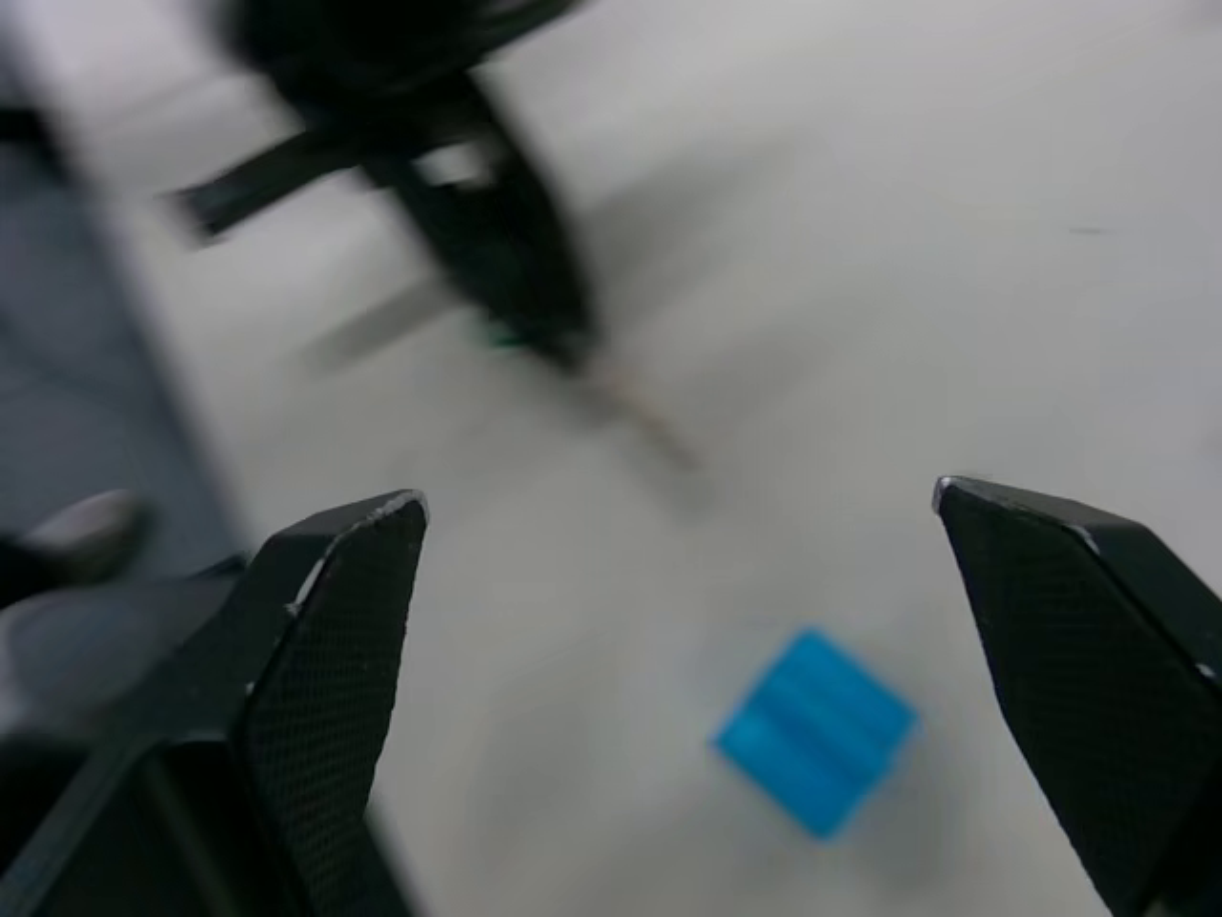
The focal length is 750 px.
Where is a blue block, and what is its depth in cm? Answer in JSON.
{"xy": [816, 734], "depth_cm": 14.2}
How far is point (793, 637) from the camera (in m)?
0.164
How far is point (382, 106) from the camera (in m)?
0.175
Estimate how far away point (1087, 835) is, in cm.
7.1
